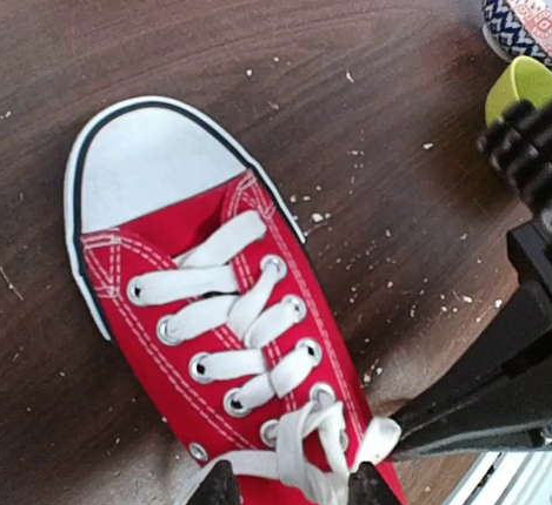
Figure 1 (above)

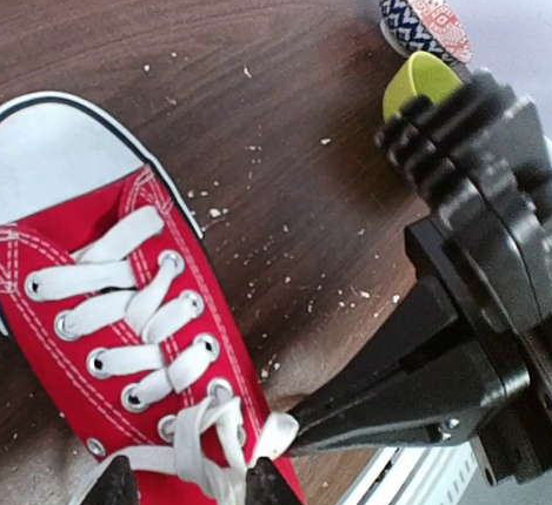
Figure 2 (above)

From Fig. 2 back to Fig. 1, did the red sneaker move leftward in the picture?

no

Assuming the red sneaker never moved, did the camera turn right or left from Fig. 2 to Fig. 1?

left

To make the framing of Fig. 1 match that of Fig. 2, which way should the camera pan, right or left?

right

